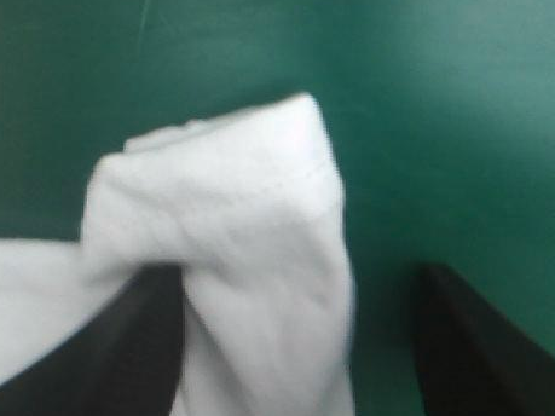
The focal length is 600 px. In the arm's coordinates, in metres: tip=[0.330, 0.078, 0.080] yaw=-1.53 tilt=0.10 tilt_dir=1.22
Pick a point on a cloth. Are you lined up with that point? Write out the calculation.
Cloth: at (233, 196)
Going straight down, the gripper lands at: (298, 307)
Gap right in the image ≈ -0.011 m
Gap up in the image ≈ 0.028 m
Image right, in the arm's axes = (cos(yaw), sin(yaw)) = (cos(-1.53), sin(-1.53)) = (0.041, -0.999)
Image up, in the arm's axes = (-sin(yaw), cos(yaw)) = (0.999, 0.041)
Move = gap right × image right + gap up × image up = -0.011 × (0.041, -0.999) + 0.028 × (0.999, 0.041) = (0.028, 0.012) m
New position = tip + move = (0.330, 0.078) + (0.028, 0.012) = (0.358, 0.090) m
Length of the move = √(0.028² + 0.012²) = 0.030 m
Lined up (within 0.02 m)? 0.030 ≥ 0.02, so no
